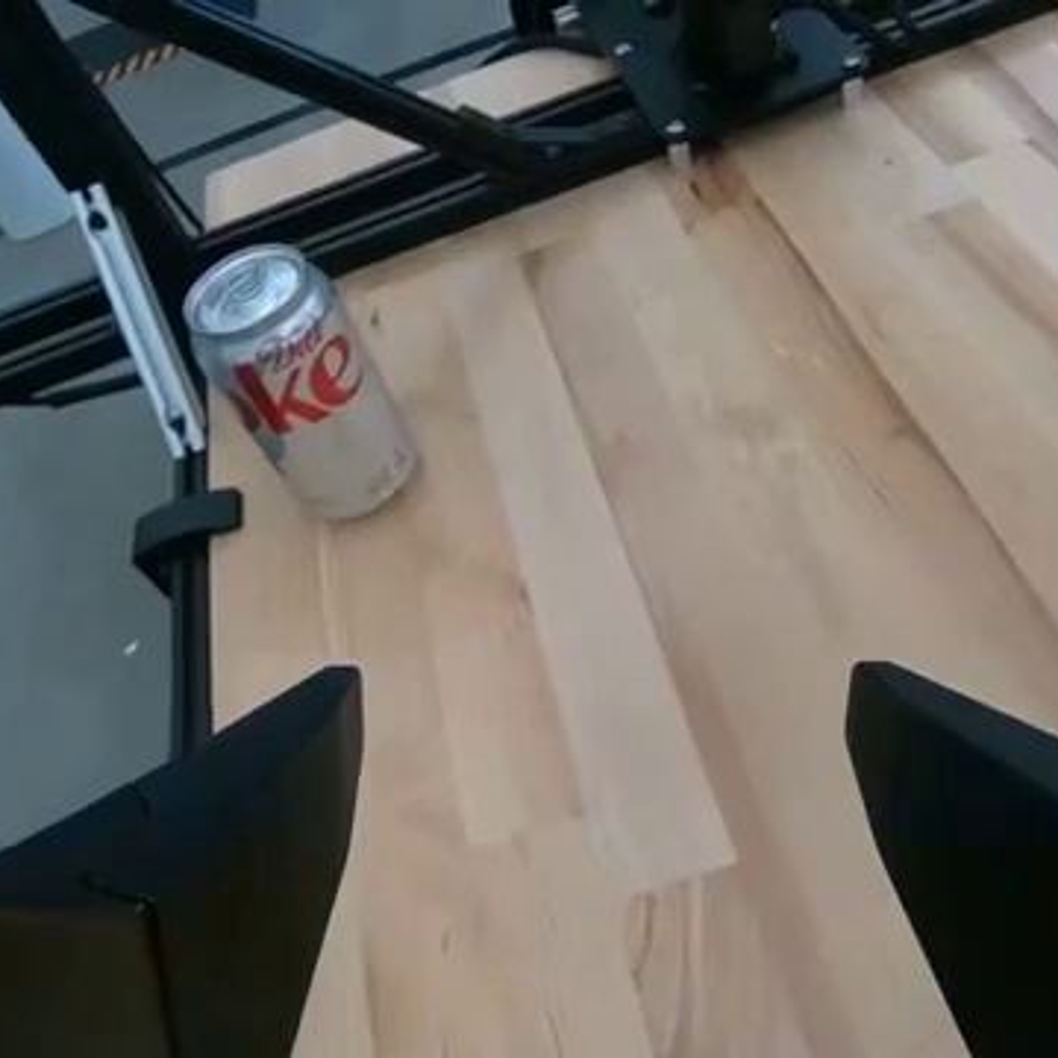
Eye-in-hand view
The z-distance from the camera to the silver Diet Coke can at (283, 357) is 38.5cm.
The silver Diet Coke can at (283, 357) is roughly 6.1cm across.
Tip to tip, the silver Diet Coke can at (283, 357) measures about 12.7cm.
